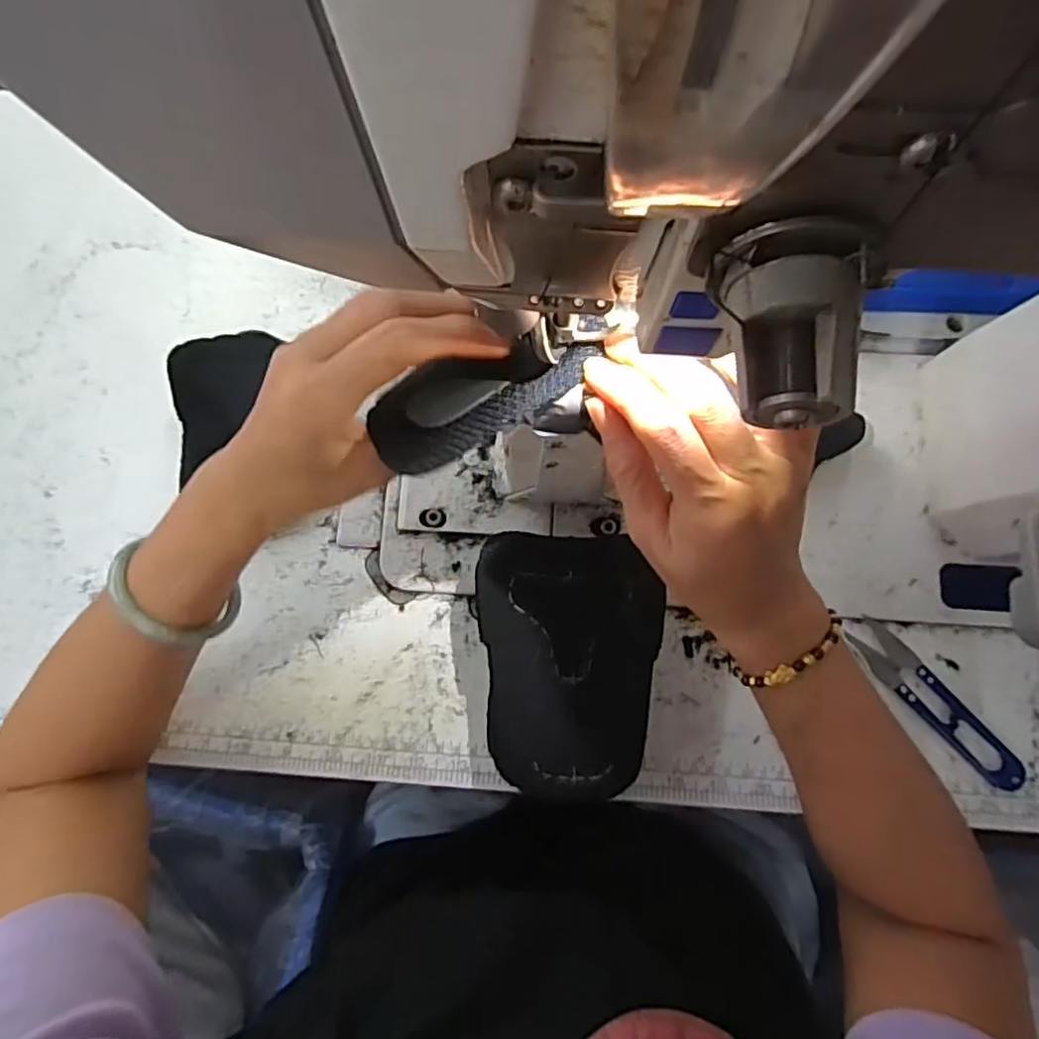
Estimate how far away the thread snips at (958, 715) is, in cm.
38.3
